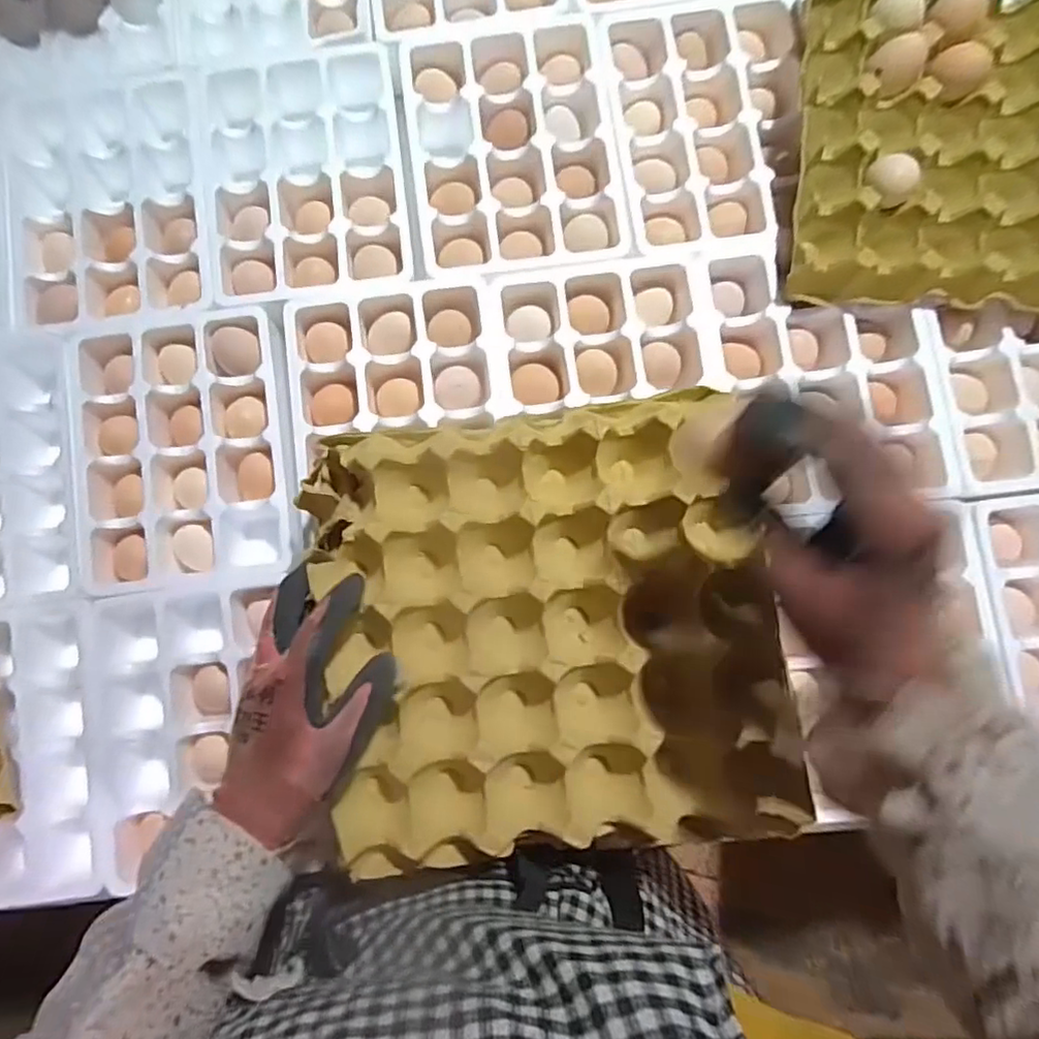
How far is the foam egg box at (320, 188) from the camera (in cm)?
61.0
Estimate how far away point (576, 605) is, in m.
0.384
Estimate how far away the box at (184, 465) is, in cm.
57.8
